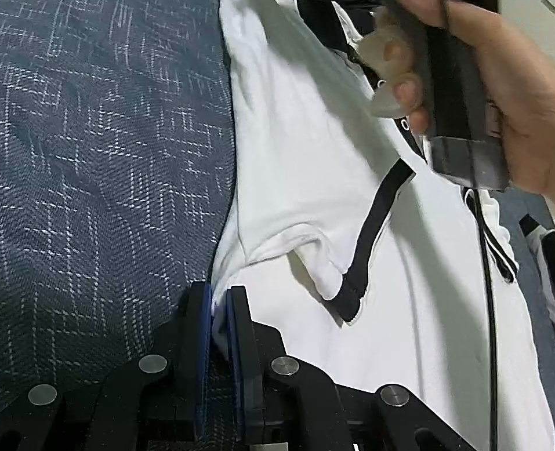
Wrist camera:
Of the spot at (163,83) and the spot at (309,71), the more distant from the viewpoint is the spot at (309,71).
Measured from the camera, the spot at (7,324) is 6.1 cm away.
Between the spot at (445,246) and the spot at (127,272), the nearer to the camera turns out to be the spot at (127,272).
Measured from the camera, the spot at (374,190) is 20.0 cm away.
